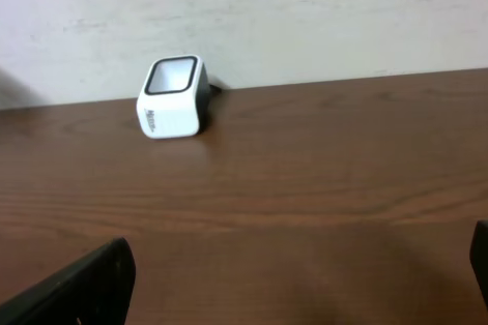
Along where the gripper points, the separation between its tips and the white barcode scanner is 38 cm.
Relative to the jaws, the side-to-side position of the white barcode scanner is 17 cm left.
